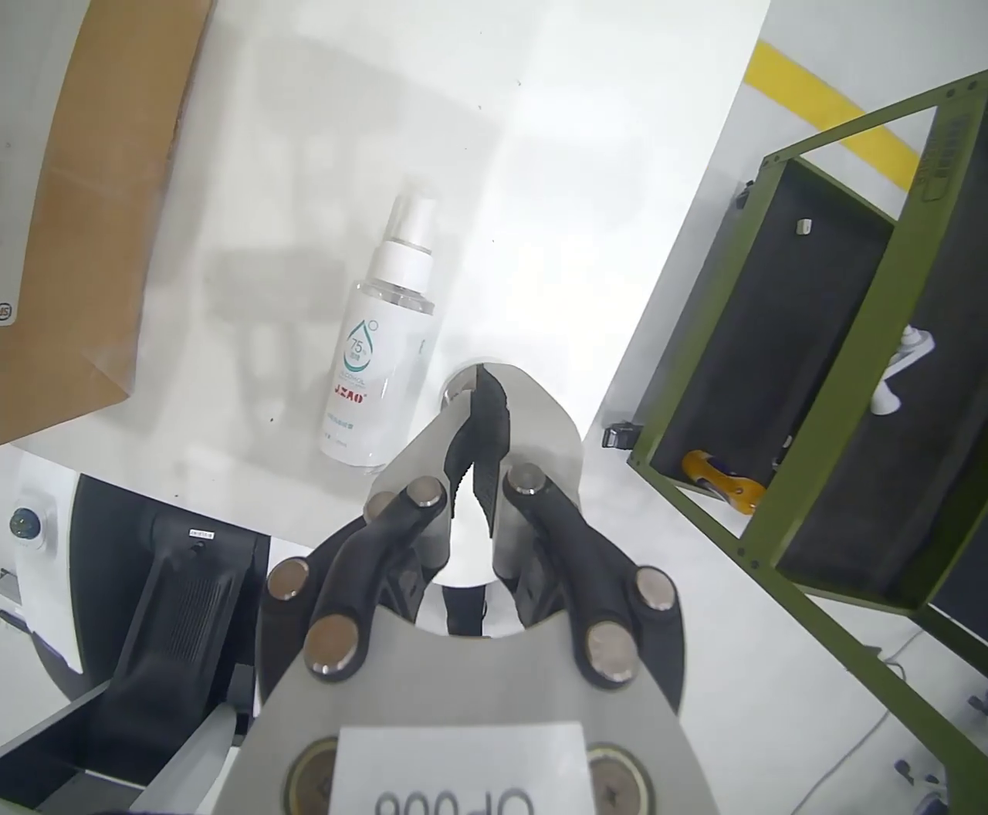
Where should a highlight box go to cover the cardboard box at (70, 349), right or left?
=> left
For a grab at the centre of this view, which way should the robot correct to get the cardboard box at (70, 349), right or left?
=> left
